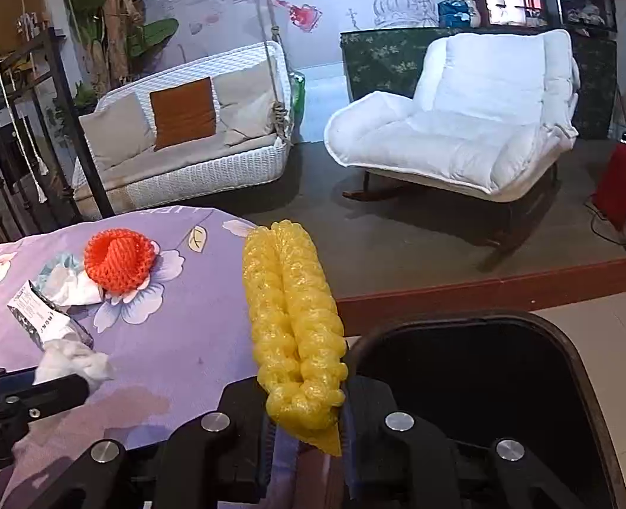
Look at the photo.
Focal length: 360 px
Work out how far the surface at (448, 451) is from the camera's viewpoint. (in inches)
2.6 in.
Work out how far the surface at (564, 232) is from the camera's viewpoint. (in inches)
43.7 in.
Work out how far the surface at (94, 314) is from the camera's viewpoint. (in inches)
14.1 in.
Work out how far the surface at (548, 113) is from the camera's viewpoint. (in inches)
45.2 in.
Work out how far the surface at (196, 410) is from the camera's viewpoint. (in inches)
8.7 in.
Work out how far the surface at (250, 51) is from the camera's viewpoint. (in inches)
64.1 in.
